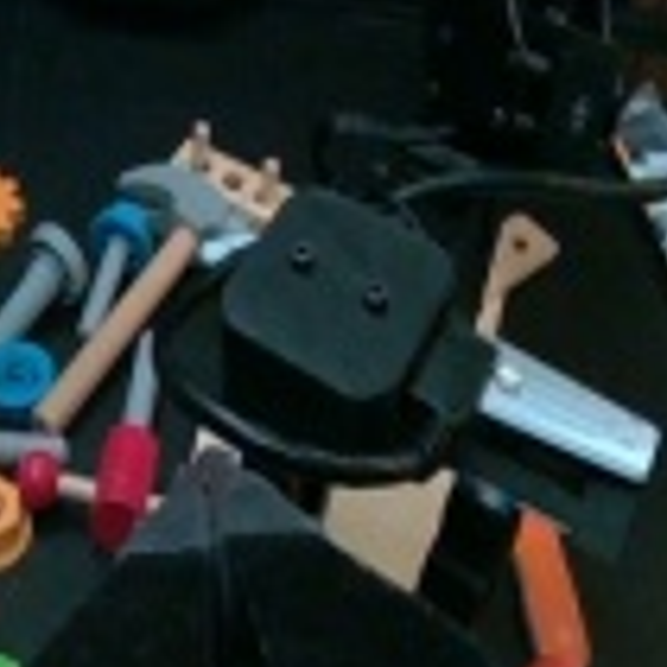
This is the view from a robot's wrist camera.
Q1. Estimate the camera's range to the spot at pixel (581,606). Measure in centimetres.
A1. 44.5 cm

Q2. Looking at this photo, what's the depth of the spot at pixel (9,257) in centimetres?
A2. 50.1 cm

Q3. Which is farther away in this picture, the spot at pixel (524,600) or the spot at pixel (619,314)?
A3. the spot at pixel (619,314)

